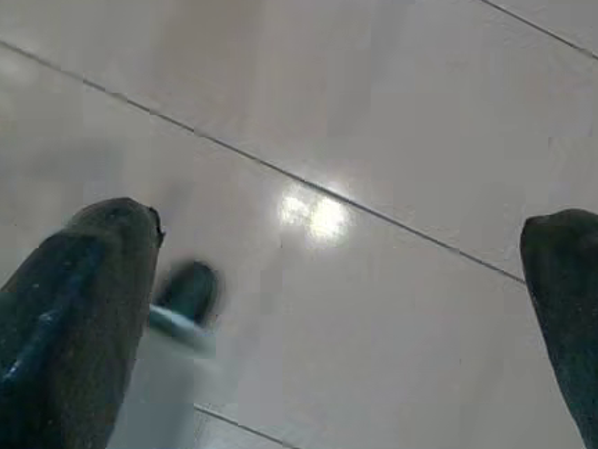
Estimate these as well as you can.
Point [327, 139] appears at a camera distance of 65 centimeters.
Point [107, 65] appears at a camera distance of 61 centimeters.
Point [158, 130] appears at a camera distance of 62 centimeters.
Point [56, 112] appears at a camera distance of 60 centimeters.
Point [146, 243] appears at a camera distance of 9 centimeters.
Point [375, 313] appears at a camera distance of 67 centimeters.
